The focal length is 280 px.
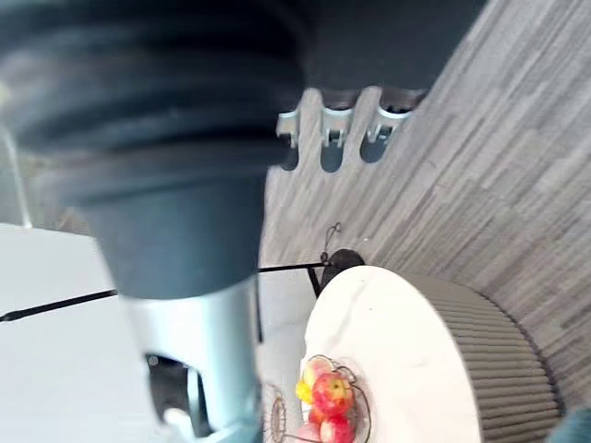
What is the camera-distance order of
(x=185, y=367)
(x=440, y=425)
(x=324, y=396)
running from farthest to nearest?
(x=324, y=396) → (x=440, y=425) → (x=185, y=367)

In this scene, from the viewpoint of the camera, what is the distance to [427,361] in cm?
51.2

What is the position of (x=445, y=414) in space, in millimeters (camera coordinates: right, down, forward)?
(262, 305, 461)

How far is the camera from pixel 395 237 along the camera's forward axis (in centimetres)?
103.9

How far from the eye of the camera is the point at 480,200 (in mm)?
763

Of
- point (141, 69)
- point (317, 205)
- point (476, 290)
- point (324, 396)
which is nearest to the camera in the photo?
point (141, 69)

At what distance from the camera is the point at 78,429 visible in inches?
27.65

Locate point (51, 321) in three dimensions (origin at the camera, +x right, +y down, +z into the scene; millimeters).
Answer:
(-754, 285, 874)

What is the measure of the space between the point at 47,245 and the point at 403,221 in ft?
4.292

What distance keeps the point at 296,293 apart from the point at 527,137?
1.054 meters

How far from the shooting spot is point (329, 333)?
2.722 feet

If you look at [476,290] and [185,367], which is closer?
[185,367]

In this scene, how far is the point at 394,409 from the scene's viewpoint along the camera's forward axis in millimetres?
558

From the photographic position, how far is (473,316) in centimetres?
56.3

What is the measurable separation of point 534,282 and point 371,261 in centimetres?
56.9

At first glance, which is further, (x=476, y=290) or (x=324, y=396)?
(x=476, y=290)

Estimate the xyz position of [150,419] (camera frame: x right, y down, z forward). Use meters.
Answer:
(-0.391, 0.530, 0.780)

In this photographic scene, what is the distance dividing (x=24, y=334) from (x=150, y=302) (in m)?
1.104

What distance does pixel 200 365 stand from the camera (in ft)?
0.314

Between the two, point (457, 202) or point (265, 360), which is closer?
point (457, 202)

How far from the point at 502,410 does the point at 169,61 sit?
616 millimetres

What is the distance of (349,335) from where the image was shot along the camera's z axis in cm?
73.6

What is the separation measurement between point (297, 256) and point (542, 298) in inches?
53.23
